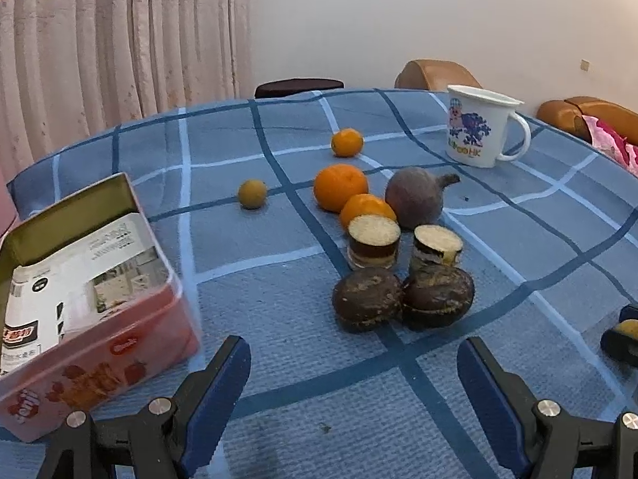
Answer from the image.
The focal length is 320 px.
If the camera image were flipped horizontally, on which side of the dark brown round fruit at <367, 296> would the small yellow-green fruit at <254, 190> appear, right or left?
Right.

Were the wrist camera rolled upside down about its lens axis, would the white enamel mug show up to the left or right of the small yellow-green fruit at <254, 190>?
Left.

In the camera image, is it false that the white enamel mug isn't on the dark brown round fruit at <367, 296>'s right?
Yes.

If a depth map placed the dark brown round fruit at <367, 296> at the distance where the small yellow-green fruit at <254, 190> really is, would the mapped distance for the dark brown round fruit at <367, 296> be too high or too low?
Too high.

